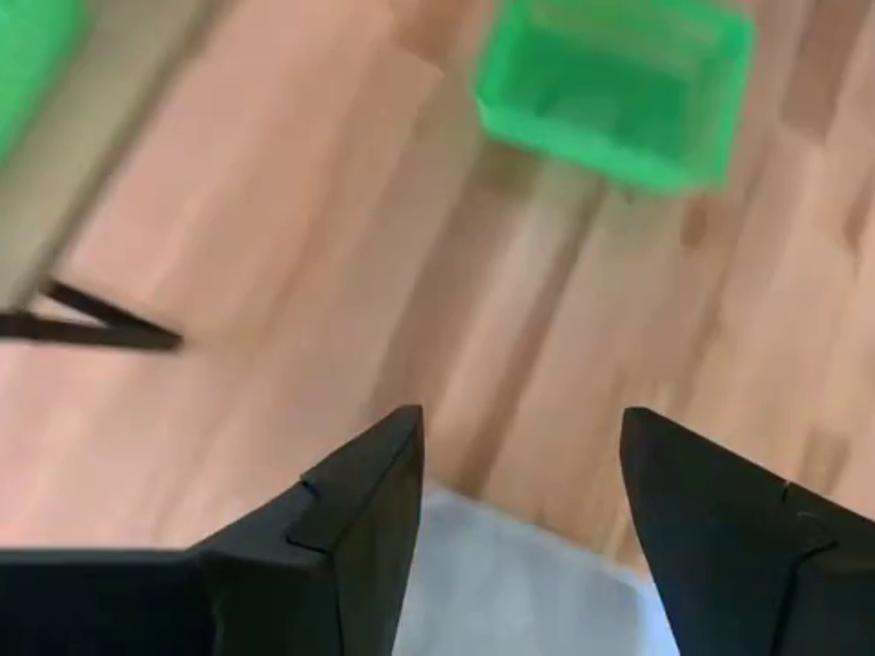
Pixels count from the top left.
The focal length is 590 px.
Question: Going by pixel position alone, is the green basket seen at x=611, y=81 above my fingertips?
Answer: Yes

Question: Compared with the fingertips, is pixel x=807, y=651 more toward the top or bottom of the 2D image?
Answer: Bottom

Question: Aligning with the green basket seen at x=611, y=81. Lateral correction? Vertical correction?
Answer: Right by 3.1 in and up by 3.2 in

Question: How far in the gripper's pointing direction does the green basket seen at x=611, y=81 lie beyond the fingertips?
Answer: 13.4 in

